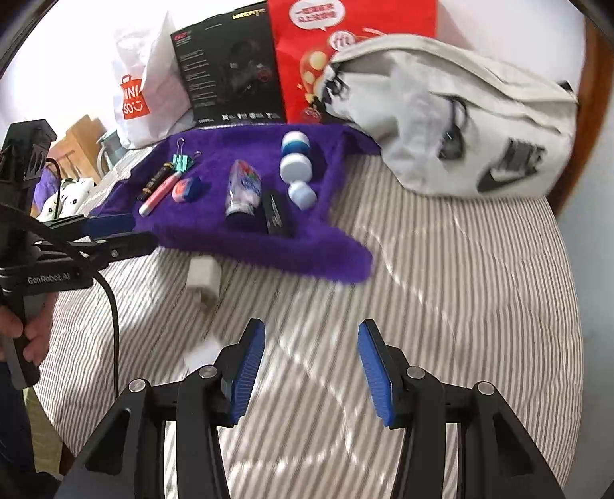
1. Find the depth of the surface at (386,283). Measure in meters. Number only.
0.204
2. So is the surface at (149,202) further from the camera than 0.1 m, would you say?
yep
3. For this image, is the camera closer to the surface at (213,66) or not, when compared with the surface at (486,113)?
nope
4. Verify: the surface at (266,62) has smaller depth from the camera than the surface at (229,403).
nope
